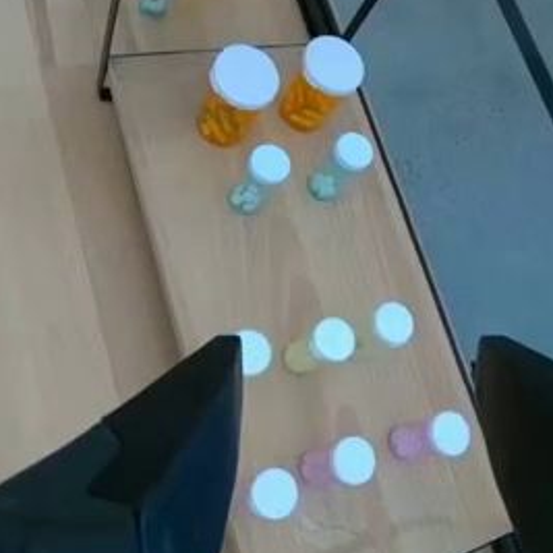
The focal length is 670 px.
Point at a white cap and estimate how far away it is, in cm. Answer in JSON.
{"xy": [334, 63], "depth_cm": 46.9}
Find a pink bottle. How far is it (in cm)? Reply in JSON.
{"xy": [435, 435], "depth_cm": 40.3}
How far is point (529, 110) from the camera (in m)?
2.000
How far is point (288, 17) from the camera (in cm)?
61.4
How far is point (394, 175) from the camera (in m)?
0.552
